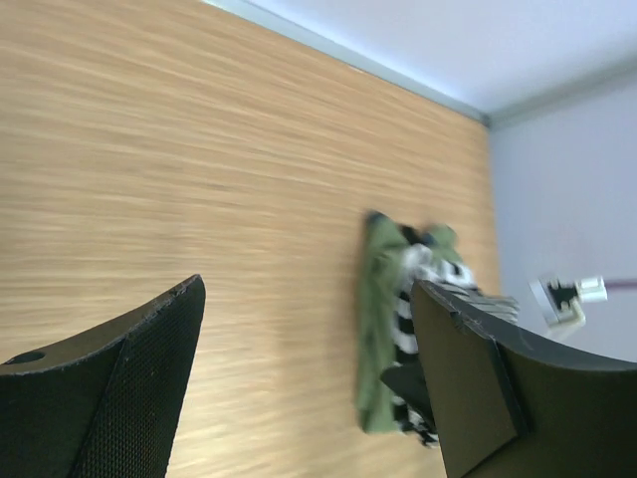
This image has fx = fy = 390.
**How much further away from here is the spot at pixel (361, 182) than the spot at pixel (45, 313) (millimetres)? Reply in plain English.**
That's about 220 mm.

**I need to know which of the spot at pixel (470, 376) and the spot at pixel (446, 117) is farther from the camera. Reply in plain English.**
The spot at pixel (446, 117) is further.

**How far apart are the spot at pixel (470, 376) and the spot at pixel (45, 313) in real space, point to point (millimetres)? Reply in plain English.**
Looks like 304 mm.

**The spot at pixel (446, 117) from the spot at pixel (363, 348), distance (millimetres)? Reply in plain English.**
412 mm or so.

